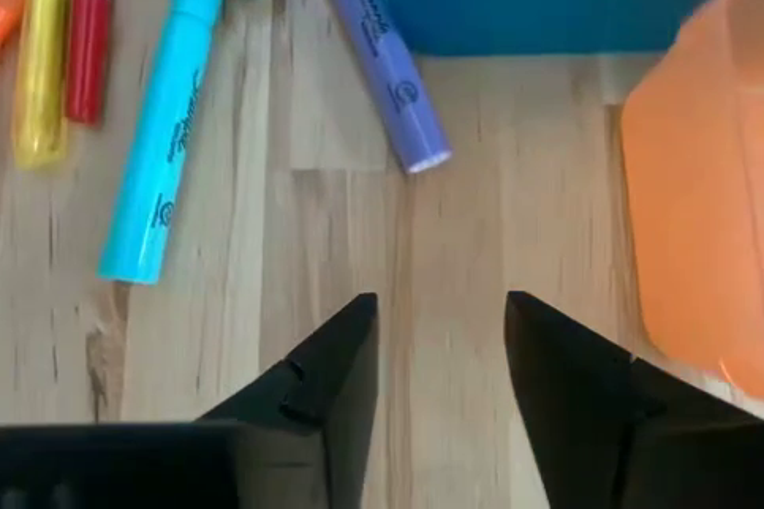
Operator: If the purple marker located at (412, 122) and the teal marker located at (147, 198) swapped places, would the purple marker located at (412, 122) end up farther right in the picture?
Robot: No.
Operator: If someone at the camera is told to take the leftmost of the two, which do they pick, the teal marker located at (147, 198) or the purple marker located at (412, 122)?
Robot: The teal marker.
